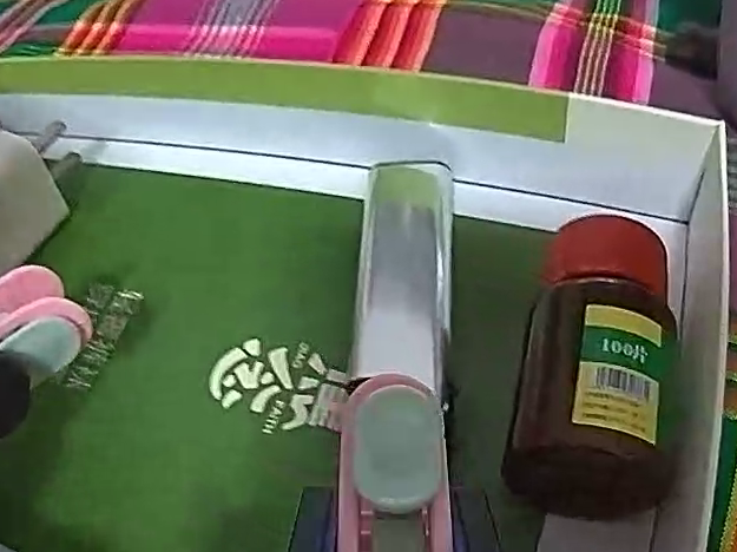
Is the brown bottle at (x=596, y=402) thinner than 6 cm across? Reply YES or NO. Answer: YES
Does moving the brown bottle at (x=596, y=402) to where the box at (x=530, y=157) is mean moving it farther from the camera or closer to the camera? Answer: farther
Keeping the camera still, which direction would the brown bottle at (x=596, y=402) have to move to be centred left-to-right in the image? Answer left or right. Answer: left
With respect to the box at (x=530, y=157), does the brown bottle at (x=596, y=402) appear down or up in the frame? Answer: down
